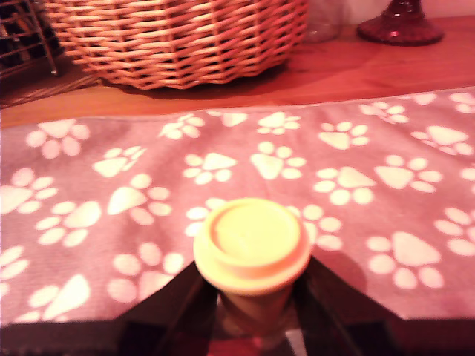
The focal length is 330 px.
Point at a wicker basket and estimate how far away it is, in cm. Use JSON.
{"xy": [147, 44], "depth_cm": 23.9}
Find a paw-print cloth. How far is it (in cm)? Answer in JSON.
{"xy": [107, 196], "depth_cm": 18.0}
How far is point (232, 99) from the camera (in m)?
0.275
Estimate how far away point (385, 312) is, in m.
0.079
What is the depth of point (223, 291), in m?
0.097
